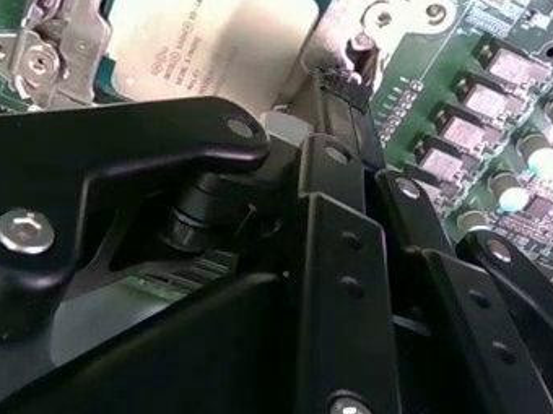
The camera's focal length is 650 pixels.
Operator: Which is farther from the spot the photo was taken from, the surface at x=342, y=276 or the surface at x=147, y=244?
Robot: the surface at x=147, y=244
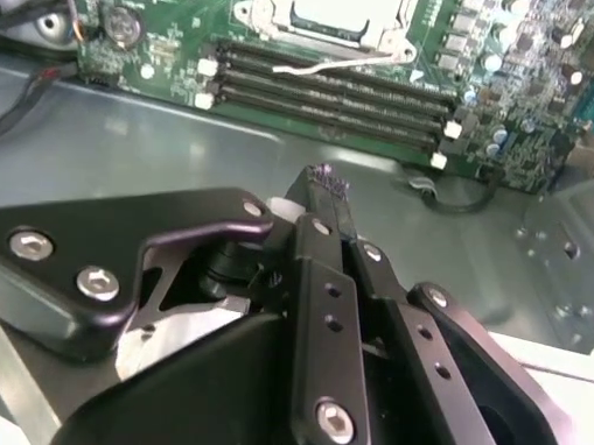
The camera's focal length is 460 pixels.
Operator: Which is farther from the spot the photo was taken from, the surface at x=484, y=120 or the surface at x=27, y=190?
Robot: the surface at x=484, y=120
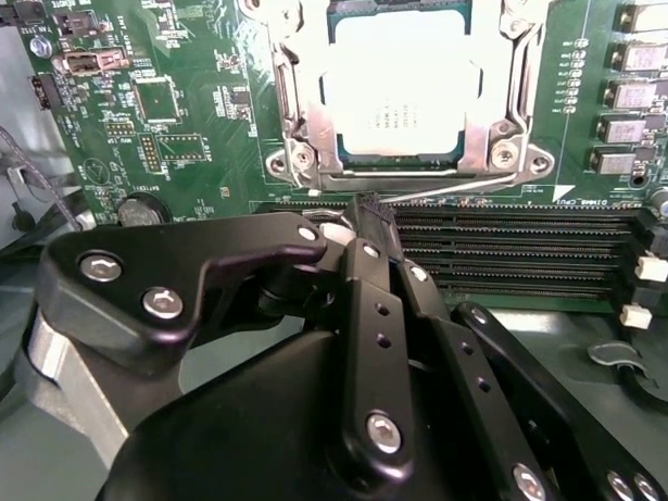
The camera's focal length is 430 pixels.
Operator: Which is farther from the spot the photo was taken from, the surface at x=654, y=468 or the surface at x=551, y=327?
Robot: the surface at x=551, y=327
